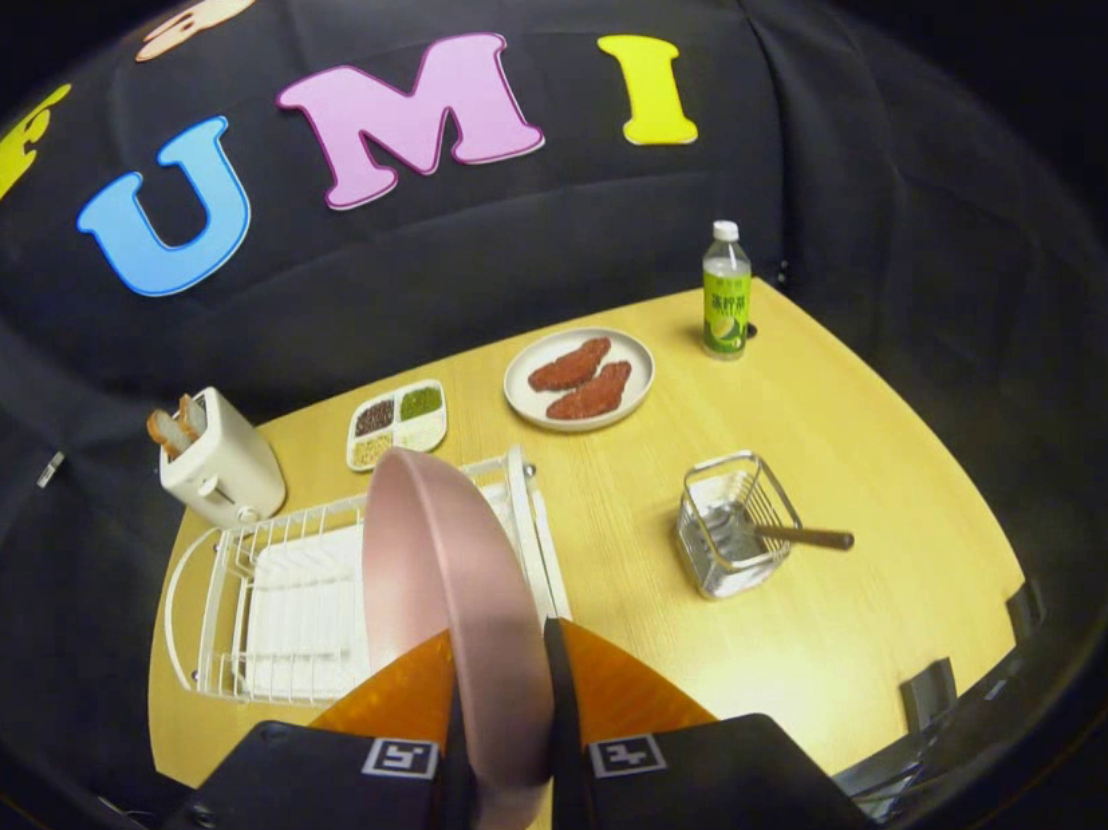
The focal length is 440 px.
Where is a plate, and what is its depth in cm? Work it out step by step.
Location: (562, 343)
Edge pixels: (504, 389), (653, 370)
Apparent span = √((653 − 504)² + (389 − 370)²) = 150 px
Real span ≈ 19.9 cm
Depth = focal length × real span ÷ apparent span = 440 × 19.9 ÷ 150 = 58.4 cm
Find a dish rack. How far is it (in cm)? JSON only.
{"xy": [287, 564], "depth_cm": 46.9}
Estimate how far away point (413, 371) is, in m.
0.72
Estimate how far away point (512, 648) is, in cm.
9.7
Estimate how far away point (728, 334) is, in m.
0.51
